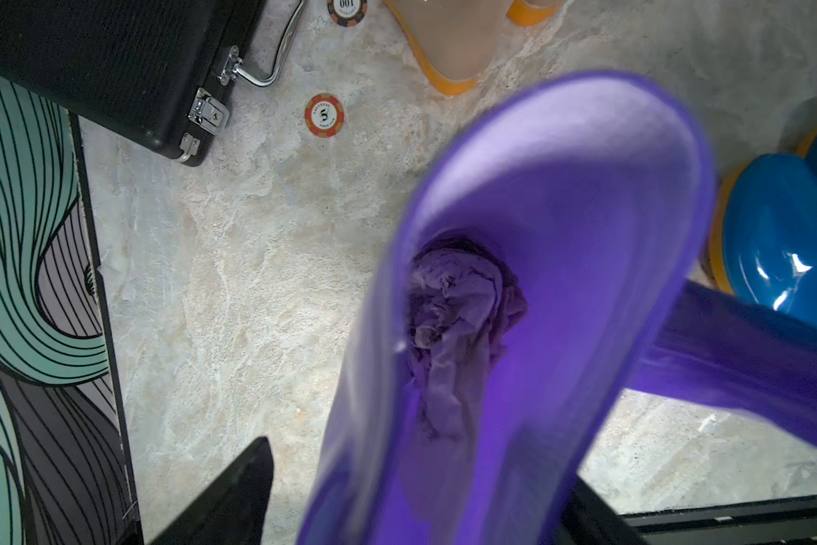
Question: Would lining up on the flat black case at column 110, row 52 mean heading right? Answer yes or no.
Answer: No.

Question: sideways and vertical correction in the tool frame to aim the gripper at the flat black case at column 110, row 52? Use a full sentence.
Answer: It's 24.5 cm left and 12.0 cm up in the gripper's frame.

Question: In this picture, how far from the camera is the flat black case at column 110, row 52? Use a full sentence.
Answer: The depth of the flat black case at column 110, row 52 is 27.3 cm.

